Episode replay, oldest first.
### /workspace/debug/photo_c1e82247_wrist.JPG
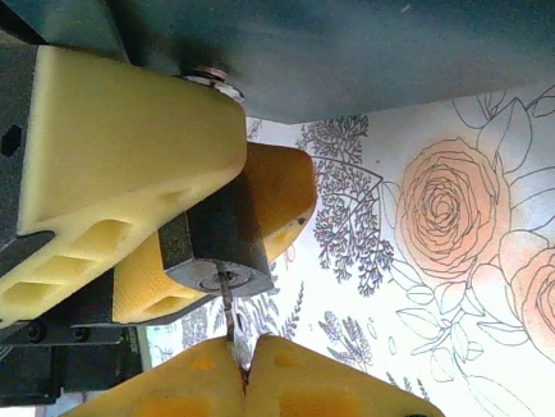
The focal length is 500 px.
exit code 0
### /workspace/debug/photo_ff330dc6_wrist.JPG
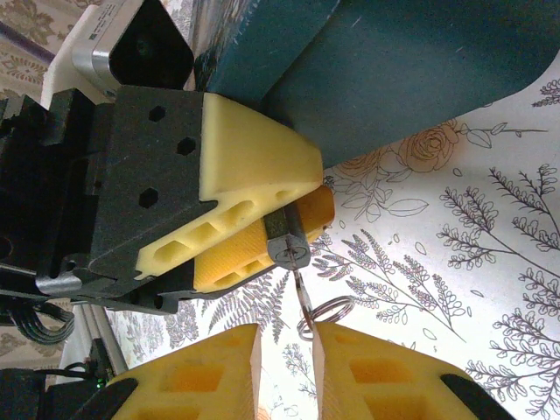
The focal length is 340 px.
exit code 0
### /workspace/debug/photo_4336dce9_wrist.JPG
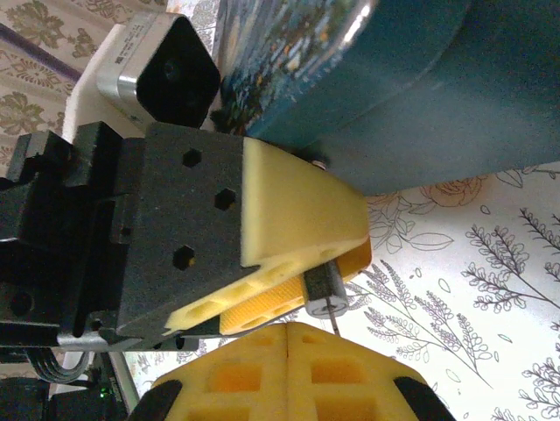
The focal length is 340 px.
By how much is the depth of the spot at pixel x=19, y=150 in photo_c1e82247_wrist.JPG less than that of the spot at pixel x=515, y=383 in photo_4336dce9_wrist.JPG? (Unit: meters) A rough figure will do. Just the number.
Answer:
0.05
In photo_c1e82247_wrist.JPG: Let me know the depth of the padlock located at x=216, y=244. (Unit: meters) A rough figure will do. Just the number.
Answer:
0.09
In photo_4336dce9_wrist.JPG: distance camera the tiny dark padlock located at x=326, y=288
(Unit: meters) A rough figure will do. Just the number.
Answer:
0.10
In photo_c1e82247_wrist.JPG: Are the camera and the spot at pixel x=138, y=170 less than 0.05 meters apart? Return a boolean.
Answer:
False
